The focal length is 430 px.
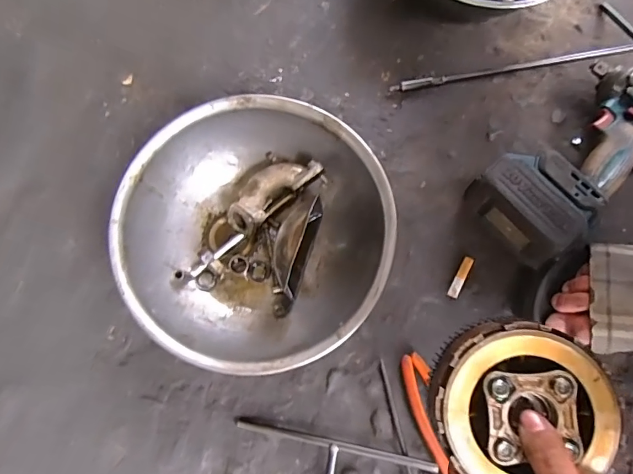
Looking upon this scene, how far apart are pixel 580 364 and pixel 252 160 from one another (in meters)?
0.362

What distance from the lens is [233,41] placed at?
53.9 cm

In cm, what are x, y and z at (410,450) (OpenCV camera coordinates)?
(9.3, 21.1, 42.9)

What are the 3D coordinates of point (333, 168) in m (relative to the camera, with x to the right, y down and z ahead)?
(0.019, -0.074, 0.466)

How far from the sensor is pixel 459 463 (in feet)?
0.935

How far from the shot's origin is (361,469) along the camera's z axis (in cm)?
42.6

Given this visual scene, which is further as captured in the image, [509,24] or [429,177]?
[509,24]

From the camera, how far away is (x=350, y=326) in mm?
389

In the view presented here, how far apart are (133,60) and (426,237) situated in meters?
0.417

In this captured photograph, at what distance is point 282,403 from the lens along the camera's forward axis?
1.456 feet

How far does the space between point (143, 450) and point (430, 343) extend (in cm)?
30.9

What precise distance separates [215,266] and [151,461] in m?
0.202

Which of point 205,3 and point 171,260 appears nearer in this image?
point 171,260

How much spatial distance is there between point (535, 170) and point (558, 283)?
124 millimetres

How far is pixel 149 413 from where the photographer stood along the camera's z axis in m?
0.438

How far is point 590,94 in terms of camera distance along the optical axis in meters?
0.532

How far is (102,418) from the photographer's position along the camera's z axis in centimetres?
43.4

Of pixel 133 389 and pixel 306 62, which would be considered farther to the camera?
pixel 306 62

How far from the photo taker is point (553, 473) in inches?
10.00

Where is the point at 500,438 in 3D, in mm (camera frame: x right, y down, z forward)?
(118, 129, 277)

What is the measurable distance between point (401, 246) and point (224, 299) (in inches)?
8.08
